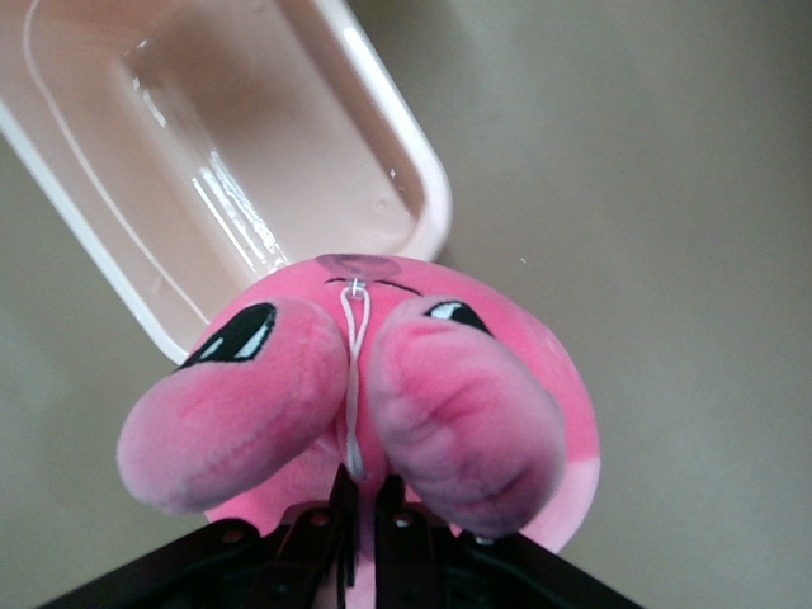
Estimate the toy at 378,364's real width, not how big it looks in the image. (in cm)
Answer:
around 6.8 centimeters
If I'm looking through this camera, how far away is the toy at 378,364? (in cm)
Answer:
around 11.4 centimeters
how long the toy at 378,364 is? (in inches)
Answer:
around 4.6 inches
